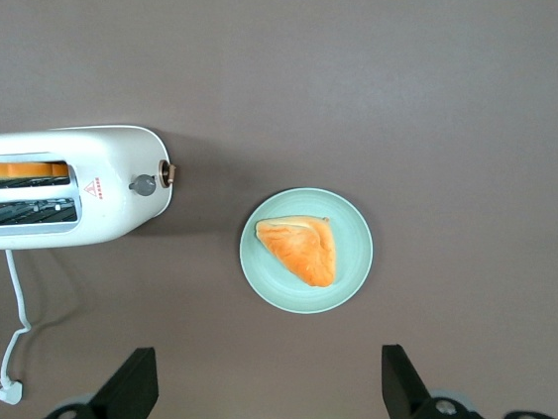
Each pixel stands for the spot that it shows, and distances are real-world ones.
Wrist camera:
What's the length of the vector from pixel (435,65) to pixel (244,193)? 33 cm
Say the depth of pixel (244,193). 58 cm
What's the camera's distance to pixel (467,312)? 61 cm
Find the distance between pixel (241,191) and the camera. 58 cm
